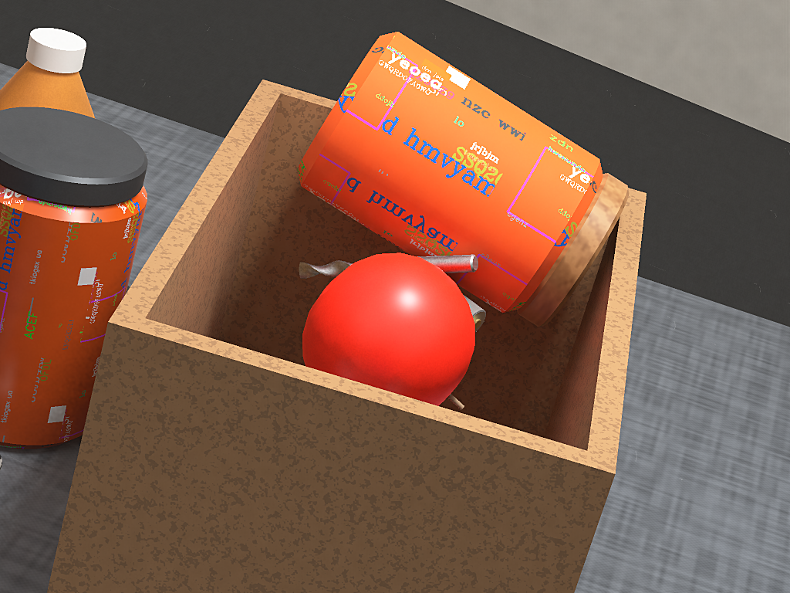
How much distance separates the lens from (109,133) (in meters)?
1.071

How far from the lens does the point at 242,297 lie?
45.52 inches

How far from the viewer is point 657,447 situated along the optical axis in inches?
49.25

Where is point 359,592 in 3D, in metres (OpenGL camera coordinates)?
(-0.014, -0.116, -0.879)

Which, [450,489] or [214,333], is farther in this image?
[214,333]

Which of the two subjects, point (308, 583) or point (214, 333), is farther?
point (214, 333)

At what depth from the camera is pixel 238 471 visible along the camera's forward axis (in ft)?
2.838

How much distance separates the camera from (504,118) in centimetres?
103.7

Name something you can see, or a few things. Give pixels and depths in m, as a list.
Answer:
- jar (464, 179): 1.021 m

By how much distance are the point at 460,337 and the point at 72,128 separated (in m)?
0.219

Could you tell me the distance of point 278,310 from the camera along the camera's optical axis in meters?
1.156

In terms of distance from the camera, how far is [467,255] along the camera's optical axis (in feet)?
3.370

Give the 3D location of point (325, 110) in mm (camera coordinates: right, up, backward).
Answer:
(-34, 92, -1109)

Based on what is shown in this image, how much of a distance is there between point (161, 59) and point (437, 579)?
2594 millimetres

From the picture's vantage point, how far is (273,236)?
1.140 metres

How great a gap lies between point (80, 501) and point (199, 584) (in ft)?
0.189

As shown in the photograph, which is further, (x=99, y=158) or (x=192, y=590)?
(x=99, y=158)

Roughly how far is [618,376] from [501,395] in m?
0.242
